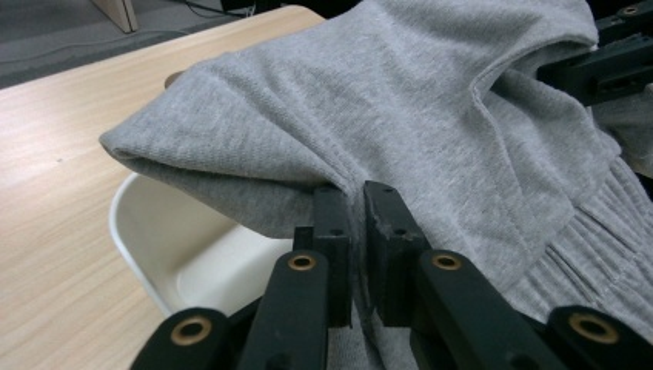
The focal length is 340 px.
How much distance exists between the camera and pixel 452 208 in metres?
0.12

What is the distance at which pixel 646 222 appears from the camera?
0.14 meters

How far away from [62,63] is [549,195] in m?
1.70

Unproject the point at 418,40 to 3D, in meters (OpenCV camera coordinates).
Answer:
(0.040, -0.063, 0.145)

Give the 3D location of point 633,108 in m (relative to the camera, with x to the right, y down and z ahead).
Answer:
(0.155, -0.039, 0.168)

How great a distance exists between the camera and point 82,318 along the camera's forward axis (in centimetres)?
21.5

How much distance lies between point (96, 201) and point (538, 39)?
30.8cm

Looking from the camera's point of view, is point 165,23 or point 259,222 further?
point 165,23

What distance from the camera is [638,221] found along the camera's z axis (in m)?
0.14

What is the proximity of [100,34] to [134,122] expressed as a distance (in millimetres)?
1776

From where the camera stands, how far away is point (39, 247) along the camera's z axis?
0.24 m

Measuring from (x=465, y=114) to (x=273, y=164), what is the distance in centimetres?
9.1

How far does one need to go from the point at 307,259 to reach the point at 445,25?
131 mm

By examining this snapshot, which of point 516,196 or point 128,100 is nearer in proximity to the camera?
point 516,196

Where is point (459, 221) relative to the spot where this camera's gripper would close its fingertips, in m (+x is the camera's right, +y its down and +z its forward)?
(0.037, 0.005, 0.002)

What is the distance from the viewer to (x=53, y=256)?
0.23 metres

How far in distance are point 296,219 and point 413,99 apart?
2.63 inches

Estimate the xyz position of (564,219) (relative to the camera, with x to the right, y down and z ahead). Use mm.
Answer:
(95, 14, 133)

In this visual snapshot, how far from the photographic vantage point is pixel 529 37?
13.3 cm

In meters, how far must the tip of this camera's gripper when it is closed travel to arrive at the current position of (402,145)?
0.03

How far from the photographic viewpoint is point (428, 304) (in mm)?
61

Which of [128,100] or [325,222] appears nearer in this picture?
[325,222]

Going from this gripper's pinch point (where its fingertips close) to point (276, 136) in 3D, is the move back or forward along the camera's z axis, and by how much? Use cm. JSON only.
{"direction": "back", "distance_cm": 2.3}

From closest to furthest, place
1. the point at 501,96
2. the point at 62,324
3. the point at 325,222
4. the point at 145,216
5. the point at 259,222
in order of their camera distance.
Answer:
the point at 325,222 → the point at 259,222 → the point at 501,96 → the point at 145,216 → the point at 62,324

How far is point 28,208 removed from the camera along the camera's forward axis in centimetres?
25.2

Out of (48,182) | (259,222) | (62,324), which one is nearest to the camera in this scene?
(259,222)

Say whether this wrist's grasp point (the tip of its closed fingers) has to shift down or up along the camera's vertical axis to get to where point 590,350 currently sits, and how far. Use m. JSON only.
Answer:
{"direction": "down", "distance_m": 0.017}
